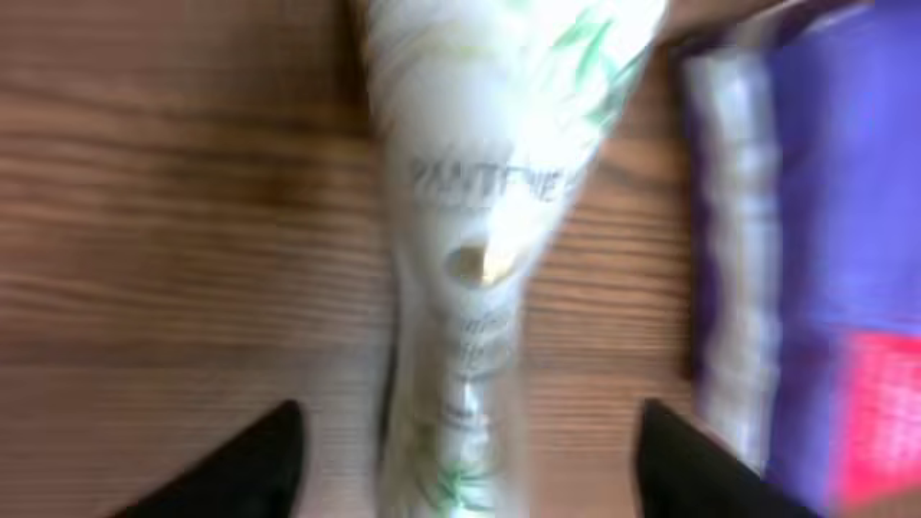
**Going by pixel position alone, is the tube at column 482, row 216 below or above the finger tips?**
The tube at column 482, row 216 appears above the finger tips in the shot.

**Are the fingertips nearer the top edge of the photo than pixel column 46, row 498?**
Yes.

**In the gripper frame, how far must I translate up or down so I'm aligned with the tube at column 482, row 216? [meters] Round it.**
The up/down offset of the tube at column 482, row 216 from the tool axis, in gripper coordinates, is 0.04 m up.

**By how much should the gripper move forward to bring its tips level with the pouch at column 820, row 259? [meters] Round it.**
Around 0.02 m to go.

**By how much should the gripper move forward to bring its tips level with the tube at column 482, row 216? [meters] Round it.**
Around 0.01 m to go.

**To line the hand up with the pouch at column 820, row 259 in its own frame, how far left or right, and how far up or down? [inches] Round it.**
It's 3 in to the right and 1 in up in the gripper's frame.

